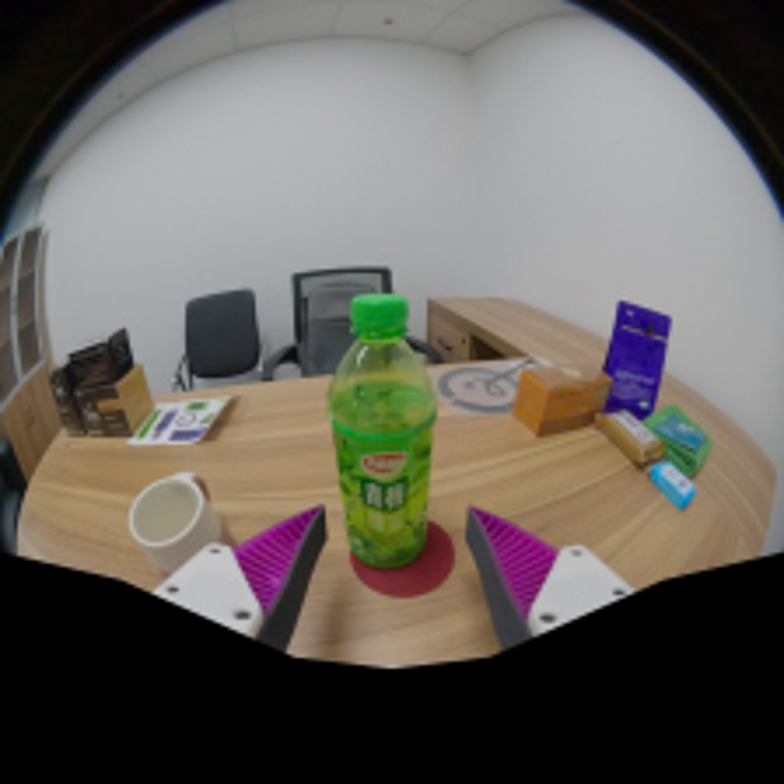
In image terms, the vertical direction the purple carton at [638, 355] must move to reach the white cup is down.
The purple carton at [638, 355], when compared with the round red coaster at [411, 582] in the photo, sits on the right.
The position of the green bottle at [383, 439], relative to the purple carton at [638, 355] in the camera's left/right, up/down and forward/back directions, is 41.0 centimeters left, 8.3 centimeters down and 22.4 centimeters back.
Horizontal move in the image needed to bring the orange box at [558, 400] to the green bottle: left.
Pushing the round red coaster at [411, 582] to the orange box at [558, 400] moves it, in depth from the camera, farther
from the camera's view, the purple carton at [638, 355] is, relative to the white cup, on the right.
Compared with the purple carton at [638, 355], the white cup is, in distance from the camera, closer.
